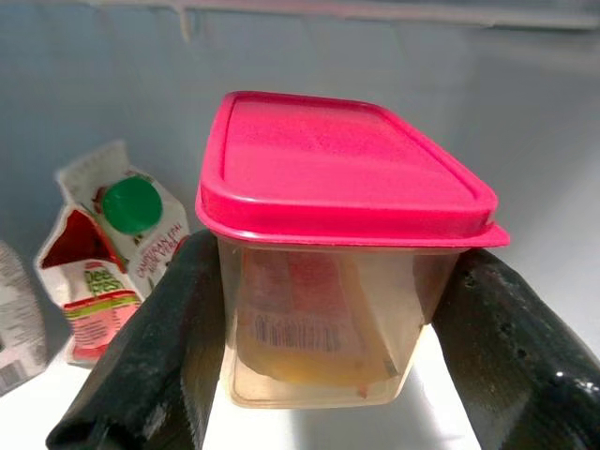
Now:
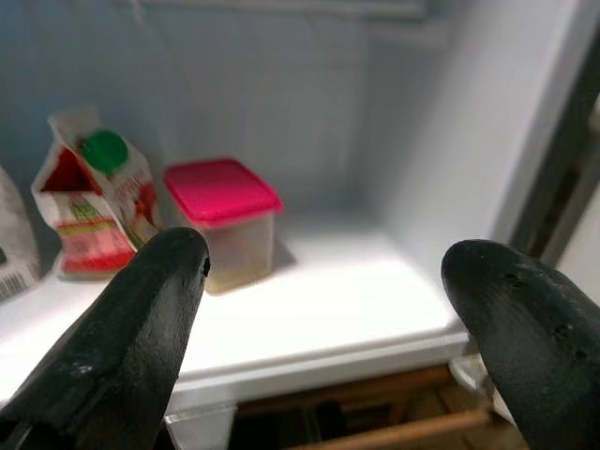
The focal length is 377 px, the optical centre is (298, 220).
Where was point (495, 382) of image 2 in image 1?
on the gripper
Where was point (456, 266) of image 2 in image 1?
on the gripper
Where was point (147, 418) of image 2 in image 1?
on the gripper
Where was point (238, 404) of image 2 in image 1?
out of view
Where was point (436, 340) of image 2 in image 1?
out of view
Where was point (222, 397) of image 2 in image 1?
out of view
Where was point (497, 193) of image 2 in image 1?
out of view
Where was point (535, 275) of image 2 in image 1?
on the gripper
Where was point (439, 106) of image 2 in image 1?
out of view
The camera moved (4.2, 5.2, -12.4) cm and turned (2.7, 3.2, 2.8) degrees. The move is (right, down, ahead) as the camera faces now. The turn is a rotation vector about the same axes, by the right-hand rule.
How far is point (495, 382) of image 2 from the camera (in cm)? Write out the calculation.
Match in image 1: it moves with the camera, so can't triangulate
Estimated depth ≈ 8.2 cm
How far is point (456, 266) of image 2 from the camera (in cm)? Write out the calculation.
Match in image 1: it moves with the camera, so can't triangulate
Estimated depth ≈ 9.5 cm
